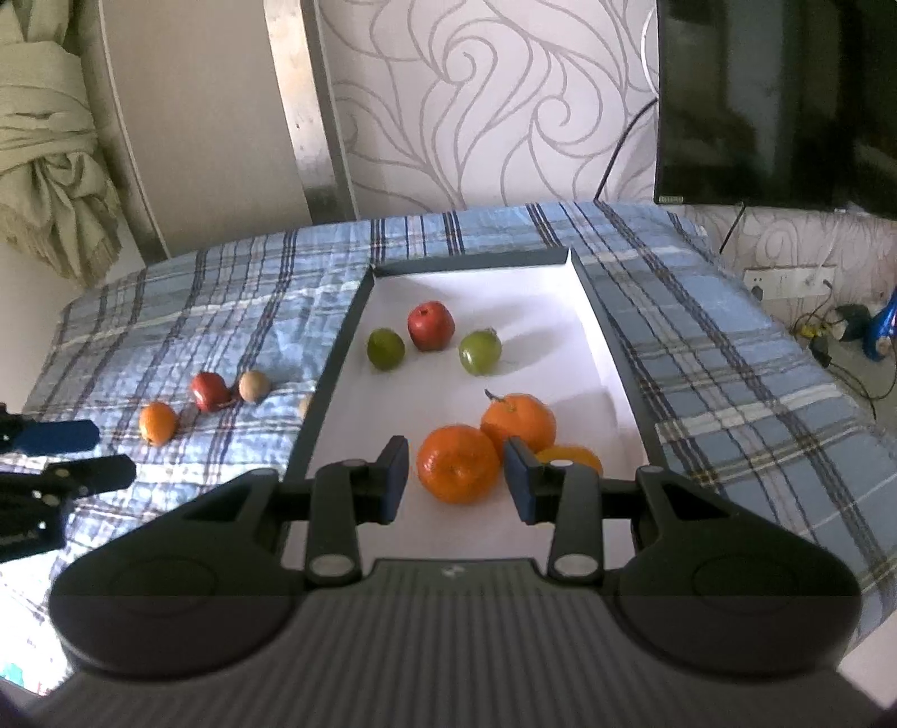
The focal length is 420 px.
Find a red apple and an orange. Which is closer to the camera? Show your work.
Red apple: pixel (431, 325), depth ≈ 29.0 cm
Orange: pixel (459, 466), depth ≈ 18.7 cm
Compare the depths: 18.7 < 29.0
Closer: orange
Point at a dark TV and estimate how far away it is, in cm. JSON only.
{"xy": [767, 117], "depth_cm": 43.5}
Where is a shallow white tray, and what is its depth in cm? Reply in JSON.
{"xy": [555, 357], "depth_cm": 28.5}
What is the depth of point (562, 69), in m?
0.49
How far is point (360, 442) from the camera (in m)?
0.24
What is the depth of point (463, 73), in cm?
49.5
